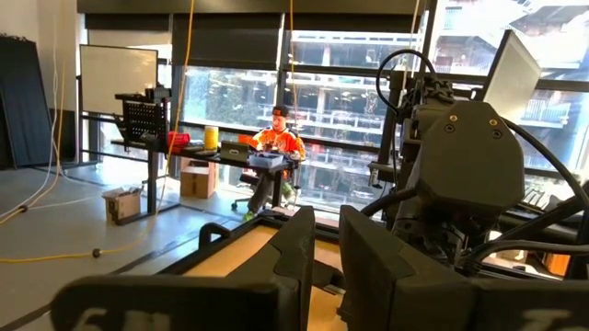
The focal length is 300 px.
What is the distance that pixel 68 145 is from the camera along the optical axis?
11.874 ft

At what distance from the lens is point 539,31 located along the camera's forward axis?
243.2 cm

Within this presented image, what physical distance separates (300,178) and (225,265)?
2.661 metres

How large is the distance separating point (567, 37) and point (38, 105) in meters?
5.383

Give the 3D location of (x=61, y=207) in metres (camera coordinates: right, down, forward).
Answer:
(-2.281, 0.379, 2.845)

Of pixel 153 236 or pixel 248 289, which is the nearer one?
pixel 248 289

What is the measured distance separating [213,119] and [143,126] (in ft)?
3.682

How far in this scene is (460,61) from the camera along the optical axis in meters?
2.618

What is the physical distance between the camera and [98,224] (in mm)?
2616

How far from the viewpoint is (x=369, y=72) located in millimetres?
2919

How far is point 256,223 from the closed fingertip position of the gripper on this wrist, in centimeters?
72.9

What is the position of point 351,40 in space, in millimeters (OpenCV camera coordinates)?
(529, -1253, 2920)

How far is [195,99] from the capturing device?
3.454m

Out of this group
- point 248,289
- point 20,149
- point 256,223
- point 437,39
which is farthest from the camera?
point 20,149

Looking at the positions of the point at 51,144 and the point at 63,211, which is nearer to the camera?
the point at 63,211

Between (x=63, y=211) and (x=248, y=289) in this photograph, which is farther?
(x=63, y=211)

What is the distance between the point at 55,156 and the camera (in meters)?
3.651

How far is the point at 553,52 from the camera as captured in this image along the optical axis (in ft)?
7.967

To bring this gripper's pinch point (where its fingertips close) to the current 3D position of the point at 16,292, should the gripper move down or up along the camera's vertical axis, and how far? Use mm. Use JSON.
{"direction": "down", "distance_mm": 694}

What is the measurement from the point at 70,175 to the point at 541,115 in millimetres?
4977

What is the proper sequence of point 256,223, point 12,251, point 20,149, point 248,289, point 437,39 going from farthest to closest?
point 20,149
point 437,39
point 12,251
point 256,223
point 248,289

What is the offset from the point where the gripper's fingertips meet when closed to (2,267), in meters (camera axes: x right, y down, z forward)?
(-1.894, 0.613, 1.779)

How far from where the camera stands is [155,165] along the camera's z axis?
2.666m

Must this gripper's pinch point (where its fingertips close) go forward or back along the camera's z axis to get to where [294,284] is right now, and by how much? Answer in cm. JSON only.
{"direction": "back", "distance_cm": 5.3}

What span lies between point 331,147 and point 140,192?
1988 millimetres

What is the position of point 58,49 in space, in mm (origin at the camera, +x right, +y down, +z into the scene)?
(-2828, -1410, 3487)

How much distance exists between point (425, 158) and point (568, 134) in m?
3.178
